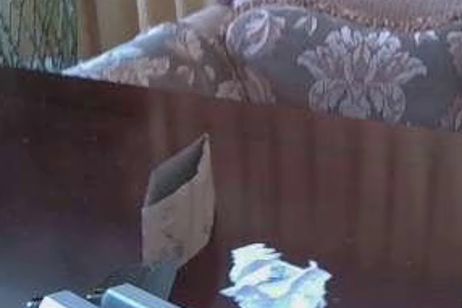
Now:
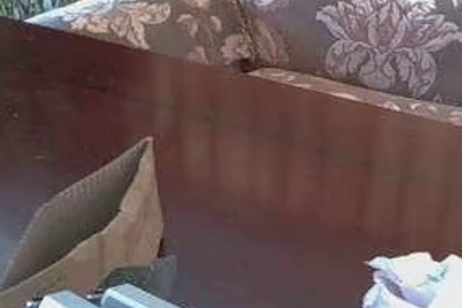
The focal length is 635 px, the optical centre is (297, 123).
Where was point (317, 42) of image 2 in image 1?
[300, 83]
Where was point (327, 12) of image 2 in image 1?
[307, 56]
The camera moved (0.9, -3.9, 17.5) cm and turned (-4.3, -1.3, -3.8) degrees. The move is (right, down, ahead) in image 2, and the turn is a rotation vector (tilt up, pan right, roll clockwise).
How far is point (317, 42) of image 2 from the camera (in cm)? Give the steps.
Match in image 1: (300, 83)
Lens distortion: small
Without the rotation = (300, 83) rotated by (4.3, 1.3, 3.8) degrees = (319, 36)
Shift in y = 36 - 42 = -6 px, too small to triangulate
Depth by eye: about 141.8 cm
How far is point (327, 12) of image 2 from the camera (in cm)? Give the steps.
Match in image 1: (307, 56)
Lens distortion: small
Without the rotation = (307, 56) rotated by (4.3, 1.3, 3.8) degrees = (328, 9)
Shift in y = 9 - 12 = -3 px, too small to triangulate
Depth by eye: about 139.1 cm
